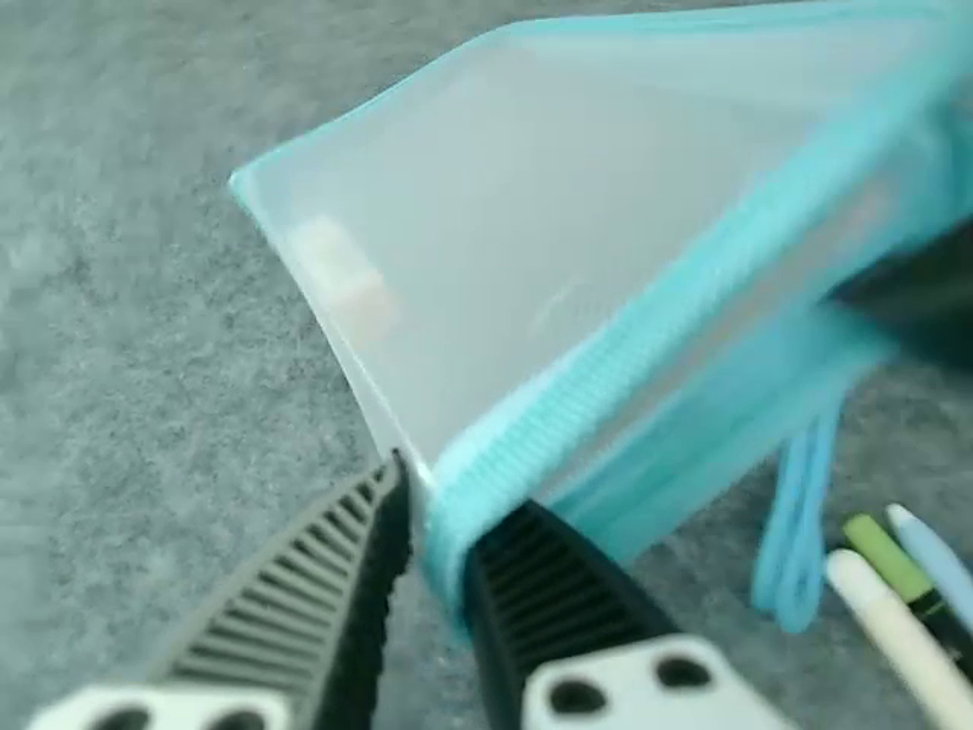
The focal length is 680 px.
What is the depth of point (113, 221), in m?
0.250
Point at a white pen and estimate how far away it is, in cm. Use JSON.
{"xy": [937, 685], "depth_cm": 17.5}
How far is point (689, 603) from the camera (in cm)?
19.3
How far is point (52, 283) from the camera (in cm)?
23.6
